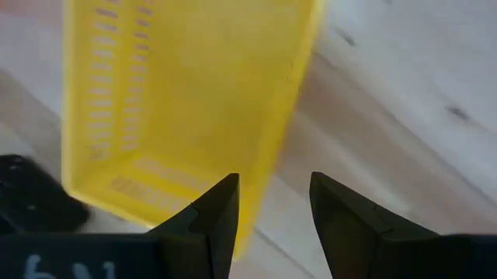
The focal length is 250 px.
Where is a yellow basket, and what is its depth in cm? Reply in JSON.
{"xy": [185, 67], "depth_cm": 16.7}
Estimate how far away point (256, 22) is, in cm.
14.8
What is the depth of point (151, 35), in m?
0.167
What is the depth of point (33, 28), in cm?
19.0
